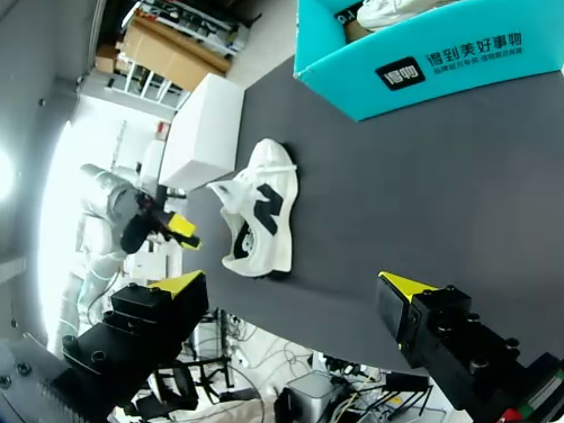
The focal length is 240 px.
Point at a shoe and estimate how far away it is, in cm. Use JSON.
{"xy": [258, 199], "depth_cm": 43.9}
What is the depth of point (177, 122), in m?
0.823
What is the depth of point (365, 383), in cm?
80.7
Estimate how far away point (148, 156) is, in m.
1.669
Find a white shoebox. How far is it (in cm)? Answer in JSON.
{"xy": [199, 154], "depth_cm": 60.5}
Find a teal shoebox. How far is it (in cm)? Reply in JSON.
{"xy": [460, 42], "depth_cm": 18.1}
